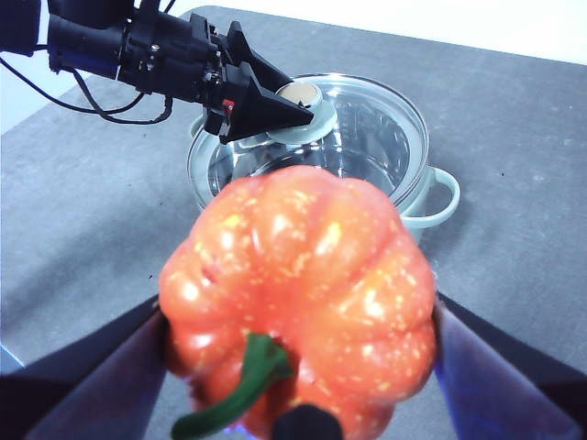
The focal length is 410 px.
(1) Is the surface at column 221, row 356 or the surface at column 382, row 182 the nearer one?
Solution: the surface at column 221, row 356
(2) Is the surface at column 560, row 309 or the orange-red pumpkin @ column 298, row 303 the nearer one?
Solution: the orange-red pumpkin @ column 298, row 303
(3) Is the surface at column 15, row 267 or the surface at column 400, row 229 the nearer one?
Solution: the surface at column 400, row 229
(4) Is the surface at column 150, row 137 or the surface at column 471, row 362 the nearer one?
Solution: the surface at column 471, row 362
